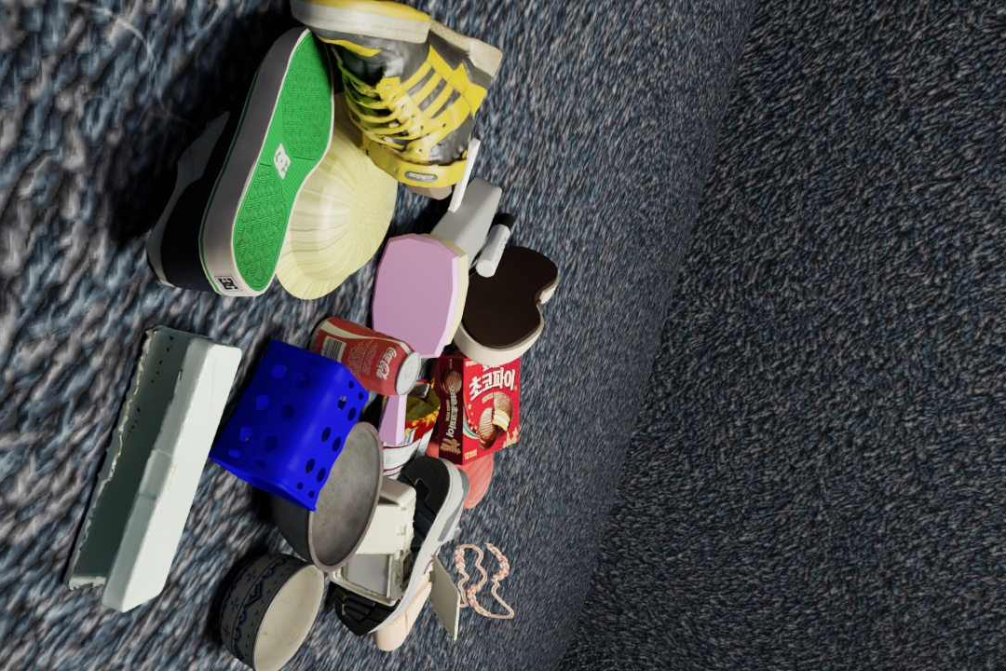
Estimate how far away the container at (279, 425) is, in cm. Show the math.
Edges: (321, 355), (258, 488)
Real span parallel to the image plane ≈ 12.6 cm
Span in pixels = sqrt((321 - 258)^2 + (488 - 355)^2) = 147 px
Focal length ≈ 850 px
Distance from the camera = focal length * real span / span in pixels = 850 * 12.6 / 147 = 72.9 cm
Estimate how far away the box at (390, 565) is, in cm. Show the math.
Edges: (405, 466), (404, 641)
Real span parallel to the image plane ≈ 18.7 cm
Span in pixels = sqrt((405 - 404)^2 + (641 - 466)^2) = 175 px
Distance from the camera = focal length * real span / span in pixels = 850 * 18.7 / 175 = 90.8 cm
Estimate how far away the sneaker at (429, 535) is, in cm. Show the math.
Edges: (452, 463), (350, 629)
Real span parallel to the image plane ≈ 23.6 cm
Span in pixels = sqrt((452 - 350)^2 + (629 - 463)^2) = 195 px
Distance from the camera = focal length * real span / span in pixels = 850 * 23.6 / 195 = 102.9 cm
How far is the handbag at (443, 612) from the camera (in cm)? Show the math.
Edges: (373, 636), (500, 587)
Real span parallel to the image plane ≈ 17.9 cm
Span in pixels = sqrt((500 - 373)^2 + (636 - 587)^2) = 136 px
Distance from the camera = focal length * real span / span in pixels = 850 * 17.9 / 136 = 111.9 cm
